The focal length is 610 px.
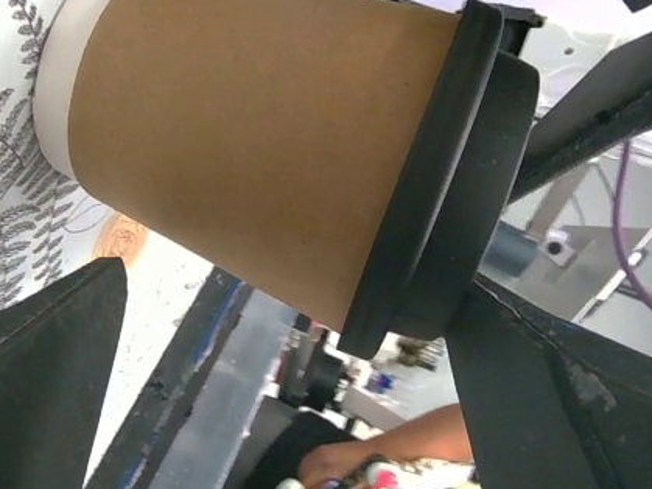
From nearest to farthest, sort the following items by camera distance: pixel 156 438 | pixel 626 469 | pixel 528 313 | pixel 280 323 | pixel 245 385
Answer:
1. pixel 626 469
2. pixel 528 313
3. pixel 156 438
4. pixel 245 385
5. pixel 280 323

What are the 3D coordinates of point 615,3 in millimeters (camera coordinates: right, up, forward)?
(368, 306, 775)

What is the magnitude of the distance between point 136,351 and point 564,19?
29.86 inches

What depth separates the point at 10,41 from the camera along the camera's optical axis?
0.400 ft

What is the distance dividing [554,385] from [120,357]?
20.7cm

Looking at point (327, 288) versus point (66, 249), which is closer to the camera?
point (327, 288)

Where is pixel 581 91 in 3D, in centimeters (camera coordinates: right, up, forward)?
(7.2, 4.4, 17.5)

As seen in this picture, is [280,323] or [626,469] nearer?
[626,469]

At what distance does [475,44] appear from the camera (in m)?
0.11

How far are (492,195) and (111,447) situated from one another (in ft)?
0.84

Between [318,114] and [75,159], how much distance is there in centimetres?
6.4

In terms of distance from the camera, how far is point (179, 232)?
0.14 metres

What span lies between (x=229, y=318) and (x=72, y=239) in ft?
0.86

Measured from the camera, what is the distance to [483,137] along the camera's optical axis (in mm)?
114

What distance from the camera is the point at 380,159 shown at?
4.42 inches

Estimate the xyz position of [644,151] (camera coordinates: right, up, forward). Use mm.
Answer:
(454, 133, 888)

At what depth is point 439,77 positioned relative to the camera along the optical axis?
0.11 meters

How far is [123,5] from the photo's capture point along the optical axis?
131 millimetres

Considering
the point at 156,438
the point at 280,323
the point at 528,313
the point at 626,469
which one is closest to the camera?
the point at 626,469

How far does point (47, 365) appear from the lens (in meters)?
0.10

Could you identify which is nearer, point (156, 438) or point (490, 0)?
point (156, 438)

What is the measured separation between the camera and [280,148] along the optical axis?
11.8 centimetres

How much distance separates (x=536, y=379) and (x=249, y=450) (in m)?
1.07
